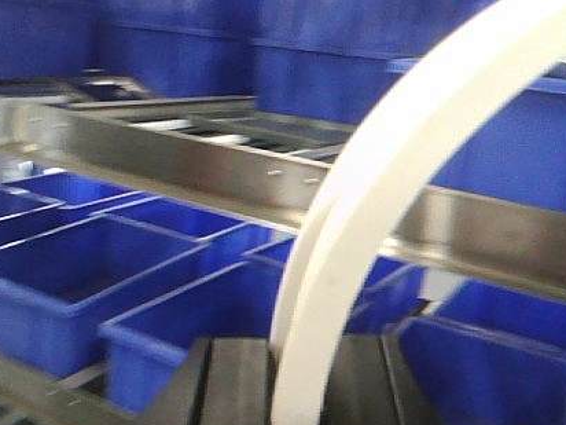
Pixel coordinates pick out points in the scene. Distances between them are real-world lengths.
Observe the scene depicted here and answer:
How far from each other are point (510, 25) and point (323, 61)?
121.6cm

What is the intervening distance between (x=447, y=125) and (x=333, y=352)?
3.3 cm

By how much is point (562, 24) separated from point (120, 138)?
1.067 metres

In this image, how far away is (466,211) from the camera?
2.732ft

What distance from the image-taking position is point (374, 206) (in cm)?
8.3

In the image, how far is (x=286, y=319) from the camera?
11.2 centimetres

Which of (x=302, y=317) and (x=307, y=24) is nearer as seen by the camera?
(x=302, y=317)

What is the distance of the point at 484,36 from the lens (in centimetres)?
8.3

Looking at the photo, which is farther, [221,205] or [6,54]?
[6,54]

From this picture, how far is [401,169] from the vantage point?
0.082 m

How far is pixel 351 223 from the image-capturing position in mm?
84

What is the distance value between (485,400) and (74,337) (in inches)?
34.13

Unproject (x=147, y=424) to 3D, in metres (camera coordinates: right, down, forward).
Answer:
(-0.017, 0.027, 0.087)

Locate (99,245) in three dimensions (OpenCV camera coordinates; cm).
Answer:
(-50.9, 9.1, 189.1)

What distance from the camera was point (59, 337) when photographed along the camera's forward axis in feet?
4.622

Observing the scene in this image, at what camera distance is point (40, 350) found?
1455mm

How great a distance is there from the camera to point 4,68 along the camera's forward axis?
1.441m

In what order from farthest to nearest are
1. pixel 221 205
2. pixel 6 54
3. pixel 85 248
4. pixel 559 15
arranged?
pixel 85 248 → pixel 6 54 → pixel 221 205 → pixel 559 15

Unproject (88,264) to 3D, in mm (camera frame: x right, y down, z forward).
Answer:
(-535, 143, 1876)

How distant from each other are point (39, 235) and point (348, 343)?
1824 millimetres

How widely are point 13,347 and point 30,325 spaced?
97mm

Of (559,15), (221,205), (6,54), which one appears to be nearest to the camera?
(559,15)

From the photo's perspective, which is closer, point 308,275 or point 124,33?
point 308,275
